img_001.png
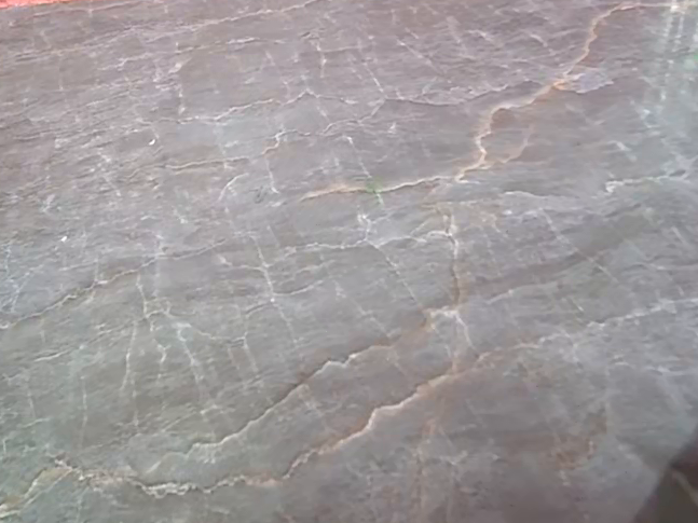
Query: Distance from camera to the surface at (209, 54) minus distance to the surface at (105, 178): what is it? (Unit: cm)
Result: 6.2
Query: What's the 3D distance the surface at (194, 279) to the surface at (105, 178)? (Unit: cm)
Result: 7.3
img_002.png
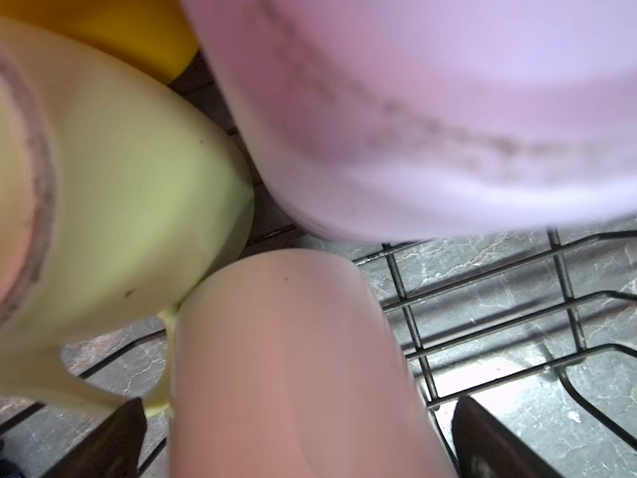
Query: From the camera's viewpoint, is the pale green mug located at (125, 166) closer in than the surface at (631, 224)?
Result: Yes.
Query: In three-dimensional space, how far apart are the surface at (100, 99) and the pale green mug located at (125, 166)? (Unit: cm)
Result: 1.3
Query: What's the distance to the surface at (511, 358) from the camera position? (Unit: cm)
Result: 18.7
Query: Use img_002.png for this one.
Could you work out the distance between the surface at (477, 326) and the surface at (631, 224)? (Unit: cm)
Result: 9.7
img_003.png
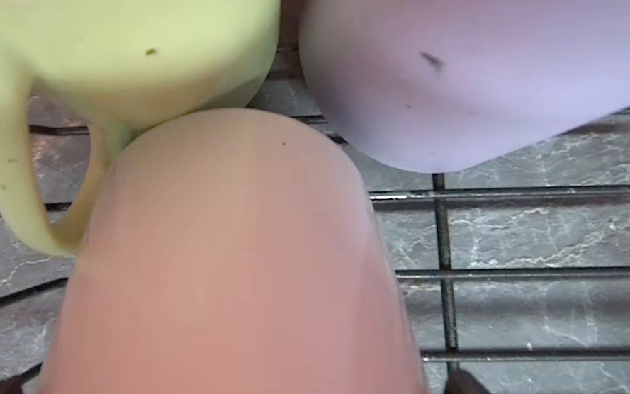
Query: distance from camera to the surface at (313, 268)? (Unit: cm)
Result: 8.5
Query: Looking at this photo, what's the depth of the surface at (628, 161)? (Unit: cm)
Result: 20.9
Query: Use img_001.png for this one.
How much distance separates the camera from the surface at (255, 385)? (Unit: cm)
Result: 25.0
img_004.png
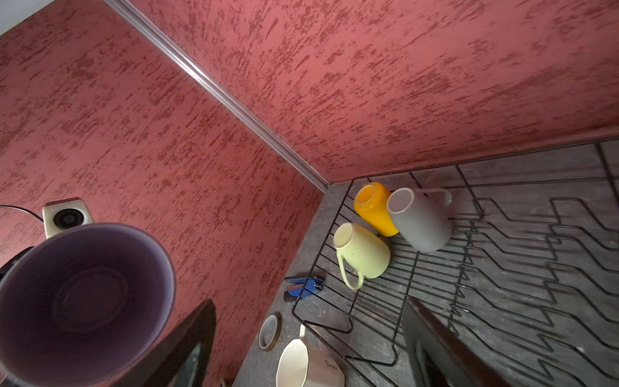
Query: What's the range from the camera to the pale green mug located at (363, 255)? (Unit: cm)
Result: 43.2
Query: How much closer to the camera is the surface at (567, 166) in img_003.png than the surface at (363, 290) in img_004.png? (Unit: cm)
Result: 28.8
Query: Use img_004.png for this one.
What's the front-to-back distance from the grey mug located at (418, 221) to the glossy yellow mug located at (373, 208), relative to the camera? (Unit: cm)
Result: 8.5
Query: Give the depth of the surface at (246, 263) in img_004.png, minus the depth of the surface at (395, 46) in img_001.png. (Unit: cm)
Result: 39.4
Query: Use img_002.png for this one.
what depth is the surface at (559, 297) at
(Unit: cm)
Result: 18.5
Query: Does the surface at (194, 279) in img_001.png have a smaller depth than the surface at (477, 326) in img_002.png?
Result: No.
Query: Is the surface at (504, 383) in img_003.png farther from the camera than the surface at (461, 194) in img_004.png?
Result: No.
